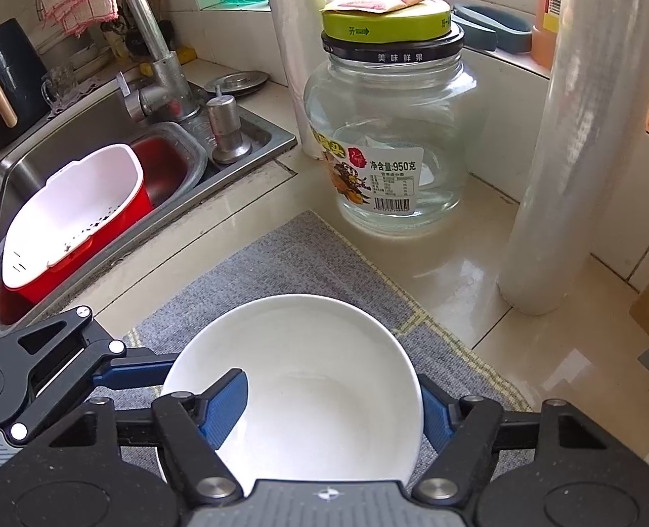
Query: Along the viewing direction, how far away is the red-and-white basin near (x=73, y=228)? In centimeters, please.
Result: Roughly 41.6 cm from the viewpoint.
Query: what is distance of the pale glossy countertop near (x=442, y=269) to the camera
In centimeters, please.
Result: 23.7 cm or so.
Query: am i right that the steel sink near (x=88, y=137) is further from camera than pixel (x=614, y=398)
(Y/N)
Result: Y
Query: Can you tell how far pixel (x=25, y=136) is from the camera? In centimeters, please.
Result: Approximately 63.3 cm.
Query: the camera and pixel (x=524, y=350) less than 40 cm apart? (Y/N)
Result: Y
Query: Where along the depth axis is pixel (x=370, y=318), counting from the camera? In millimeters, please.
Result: Close to 141 mm.
